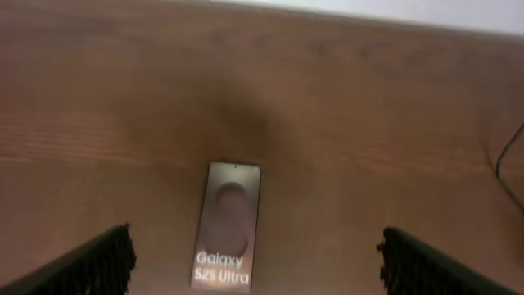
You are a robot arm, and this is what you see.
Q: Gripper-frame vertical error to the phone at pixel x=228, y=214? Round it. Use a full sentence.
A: For the arm to point straight at the phone at pixel x=228, y=214, its up/down shift in the gripper's frame is 17 centimeters down.
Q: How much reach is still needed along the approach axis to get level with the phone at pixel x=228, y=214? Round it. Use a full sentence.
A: The along-axis distance from the fingertips to the phone at pixel x=228, y=214 works out to 22 centimeters.
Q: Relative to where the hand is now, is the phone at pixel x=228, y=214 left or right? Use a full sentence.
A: Relative to the end effector, the phone at pixel x=228, y=214 falls on the left.
